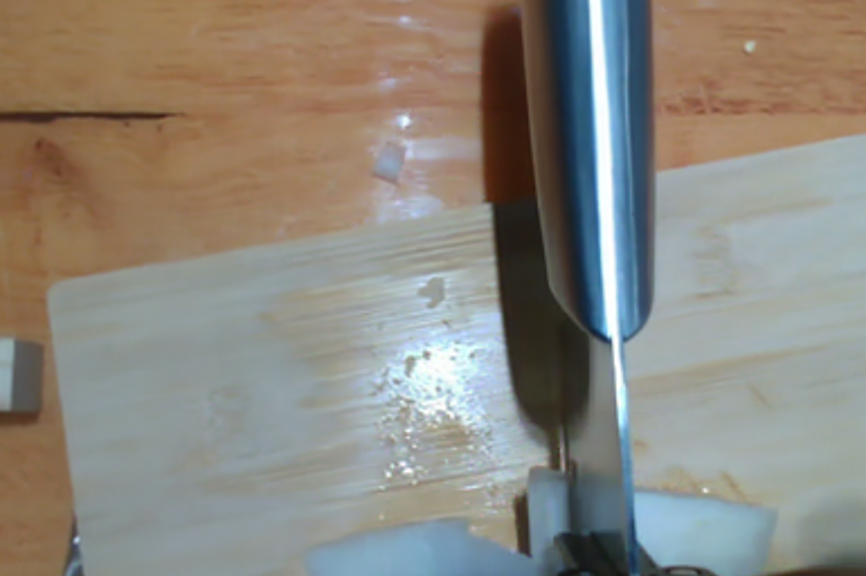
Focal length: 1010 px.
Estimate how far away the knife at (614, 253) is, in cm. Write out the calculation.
Physical size ≈ 1.8 cm
Edges: (548, 255), (652, 252)
Size in the image = √((652 - 548)² + (255 - 252)²) = 104 px
Depth = focal length × physical size / size in the image = 1010 × 1.8 / 104 = 17.5 cm
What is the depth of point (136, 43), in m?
0.297
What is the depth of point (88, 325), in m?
0.269
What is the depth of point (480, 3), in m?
0.299
